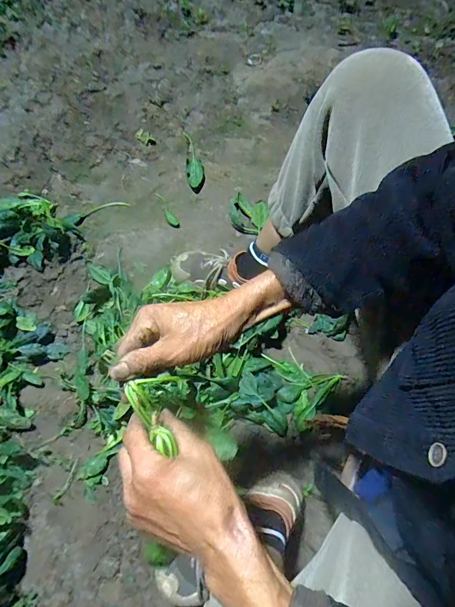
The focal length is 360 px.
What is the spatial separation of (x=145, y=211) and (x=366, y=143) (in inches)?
25.30

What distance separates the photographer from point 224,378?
2.116 feet

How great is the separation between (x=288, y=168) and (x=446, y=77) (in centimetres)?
96.9

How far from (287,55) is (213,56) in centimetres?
23.1

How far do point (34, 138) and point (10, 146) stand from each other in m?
0.068

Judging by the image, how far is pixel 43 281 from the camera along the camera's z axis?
79.4cm

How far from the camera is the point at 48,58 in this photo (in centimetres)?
116.9

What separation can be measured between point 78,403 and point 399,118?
67.6 cm

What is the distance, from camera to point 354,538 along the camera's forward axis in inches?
13.81

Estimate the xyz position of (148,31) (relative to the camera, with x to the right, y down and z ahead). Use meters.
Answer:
(-0.263, -0.902, 1.209)

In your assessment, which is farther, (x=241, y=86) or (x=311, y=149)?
(x=241, y=86)

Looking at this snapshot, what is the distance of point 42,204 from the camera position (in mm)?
902

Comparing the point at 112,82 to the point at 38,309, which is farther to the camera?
the point at 112,82

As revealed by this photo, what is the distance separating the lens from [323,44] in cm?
114.9

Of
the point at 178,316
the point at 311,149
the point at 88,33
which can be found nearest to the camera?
the point at 178,316

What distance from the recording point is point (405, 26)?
3.804 feet

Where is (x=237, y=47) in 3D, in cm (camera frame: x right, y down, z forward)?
(3.4, -82.5, 117.9)

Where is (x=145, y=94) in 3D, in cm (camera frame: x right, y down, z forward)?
(-23.6, -60.5, 105.8)

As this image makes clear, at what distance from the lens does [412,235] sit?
308 mm

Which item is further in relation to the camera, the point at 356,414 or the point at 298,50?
the point at 298,50

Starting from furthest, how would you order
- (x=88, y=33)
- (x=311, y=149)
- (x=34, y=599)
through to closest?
1. (x=88, y=33)
2. (x=34, y=599)
3. (x=311, y=149)

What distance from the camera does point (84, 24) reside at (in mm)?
1226

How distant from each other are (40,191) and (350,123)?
2.700 ft
